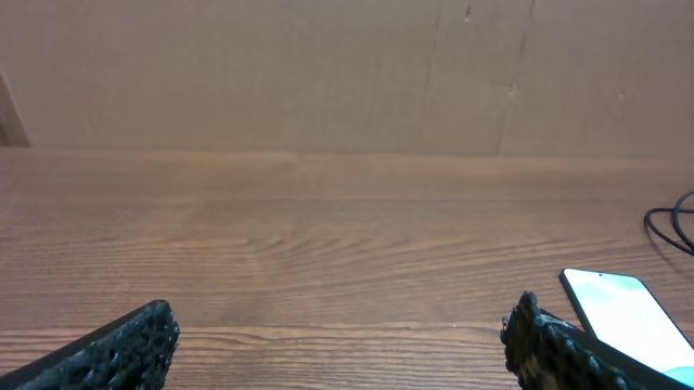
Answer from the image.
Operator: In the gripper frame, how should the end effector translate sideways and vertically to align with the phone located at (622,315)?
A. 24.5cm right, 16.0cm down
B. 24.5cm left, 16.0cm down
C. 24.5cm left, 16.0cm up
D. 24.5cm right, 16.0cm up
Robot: A.
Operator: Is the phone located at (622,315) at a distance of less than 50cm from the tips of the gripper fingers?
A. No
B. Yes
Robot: B.
